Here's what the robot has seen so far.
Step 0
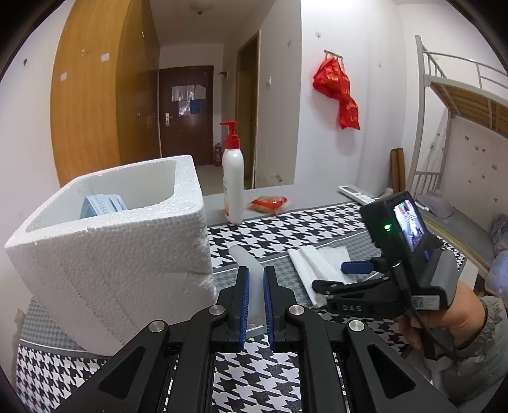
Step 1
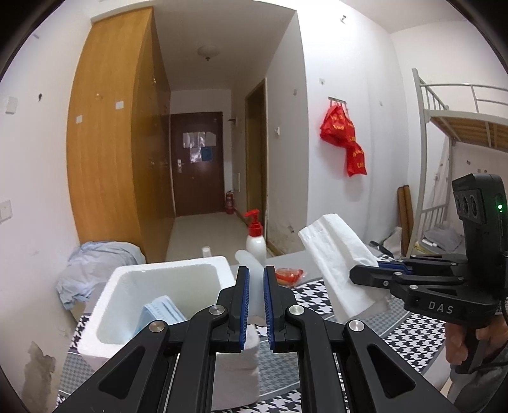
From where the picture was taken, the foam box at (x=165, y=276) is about 257 mm away.
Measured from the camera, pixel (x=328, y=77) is 1216 mm away.
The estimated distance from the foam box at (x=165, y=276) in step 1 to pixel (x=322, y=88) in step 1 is 1641 mm.
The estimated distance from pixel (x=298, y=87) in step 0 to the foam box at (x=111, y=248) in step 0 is 1509 mm.
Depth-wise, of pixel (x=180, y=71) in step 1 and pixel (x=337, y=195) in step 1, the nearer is pixel (x=337, y=195) in step 1.
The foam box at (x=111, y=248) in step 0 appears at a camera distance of 86 mm.
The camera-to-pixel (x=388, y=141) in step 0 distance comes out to 1676 mm.
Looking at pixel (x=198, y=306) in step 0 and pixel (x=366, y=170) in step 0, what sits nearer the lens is pixel (x=198, y=306) in step 0.
